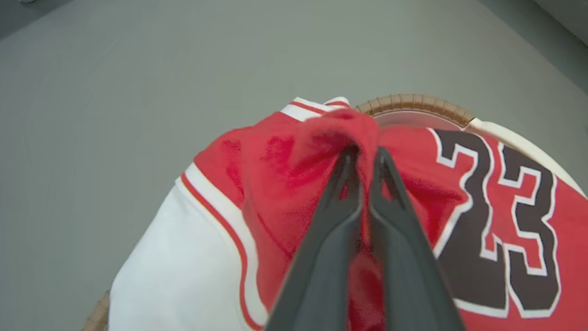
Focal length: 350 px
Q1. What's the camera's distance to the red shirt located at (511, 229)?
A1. 14 centimeters

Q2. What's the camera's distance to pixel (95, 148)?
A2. 42 centimeters

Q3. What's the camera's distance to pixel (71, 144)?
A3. 43 centimeters

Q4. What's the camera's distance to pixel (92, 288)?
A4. 38 centimeters

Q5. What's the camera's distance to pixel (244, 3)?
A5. 46 centimeters

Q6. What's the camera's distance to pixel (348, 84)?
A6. 40 centimeters

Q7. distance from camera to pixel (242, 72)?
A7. 43 centimeters

